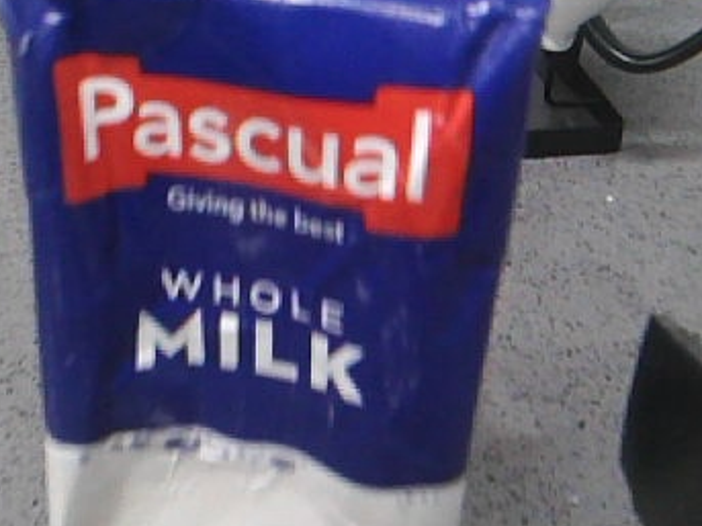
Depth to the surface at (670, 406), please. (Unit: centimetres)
10 cm
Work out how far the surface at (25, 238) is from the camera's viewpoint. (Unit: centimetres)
39 cm
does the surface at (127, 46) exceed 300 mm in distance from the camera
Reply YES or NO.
NO
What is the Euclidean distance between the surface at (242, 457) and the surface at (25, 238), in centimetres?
25 cm
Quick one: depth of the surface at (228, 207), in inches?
5 in
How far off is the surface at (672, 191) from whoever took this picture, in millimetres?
430 mm
